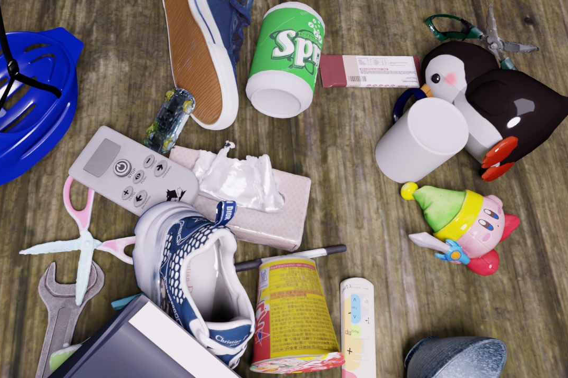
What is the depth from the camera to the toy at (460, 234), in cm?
61.5
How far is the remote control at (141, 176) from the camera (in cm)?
56.0
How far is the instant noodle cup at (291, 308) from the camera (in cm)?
53.5
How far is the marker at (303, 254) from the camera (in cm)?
59.3
